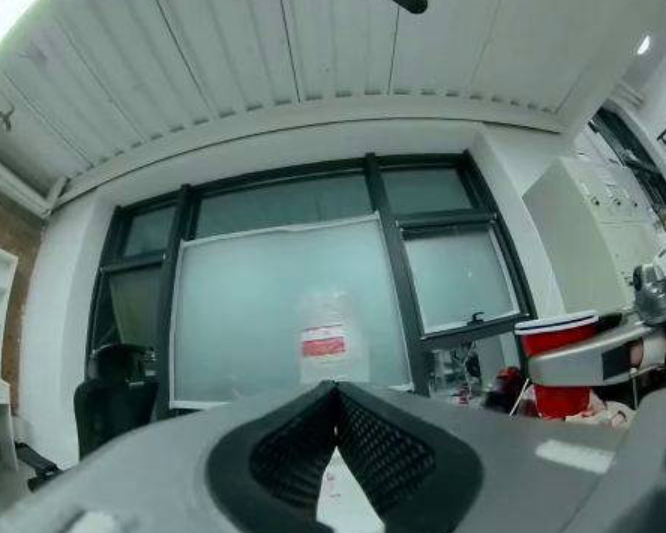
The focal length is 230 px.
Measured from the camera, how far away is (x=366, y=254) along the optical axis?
1.557 meters

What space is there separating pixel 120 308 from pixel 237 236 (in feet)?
4.154

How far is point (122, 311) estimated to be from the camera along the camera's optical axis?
1508mm

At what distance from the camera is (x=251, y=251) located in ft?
5.263

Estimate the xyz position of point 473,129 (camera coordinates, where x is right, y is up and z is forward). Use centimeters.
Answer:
(116.6, 114.7, 155.8)

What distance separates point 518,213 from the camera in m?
1.318

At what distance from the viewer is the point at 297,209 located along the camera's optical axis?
1.827 m

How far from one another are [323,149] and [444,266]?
129.6cm

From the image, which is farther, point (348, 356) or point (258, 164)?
point (258, 164)

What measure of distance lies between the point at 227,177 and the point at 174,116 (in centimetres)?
68.7

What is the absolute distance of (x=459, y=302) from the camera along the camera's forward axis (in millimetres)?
1396

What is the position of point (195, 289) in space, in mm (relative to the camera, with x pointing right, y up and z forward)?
(-1013, -162, 1515)

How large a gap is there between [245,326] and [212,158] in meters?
1.357

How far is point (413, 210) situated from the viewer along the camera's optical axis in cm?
176.8

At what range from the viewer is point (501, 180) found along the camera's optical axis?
1.431 m

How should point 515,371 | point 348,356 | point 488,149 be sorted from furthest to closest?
1. point 488,149
2. point 515,371
3. point 348,356

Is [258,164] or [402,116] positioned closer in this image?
[402,116]

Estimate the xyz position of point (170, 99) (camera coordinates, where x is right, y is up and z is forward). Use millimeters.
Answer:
(-1228, 1279, 1275)

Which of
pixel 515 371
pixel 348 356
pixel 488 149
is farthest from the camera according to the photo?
pixel 488 149

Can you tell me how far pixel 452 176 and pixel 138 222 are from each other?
10.206ft

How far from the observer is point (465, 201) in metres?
1.795

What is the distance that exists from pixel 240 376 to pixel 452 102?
103.86 inches
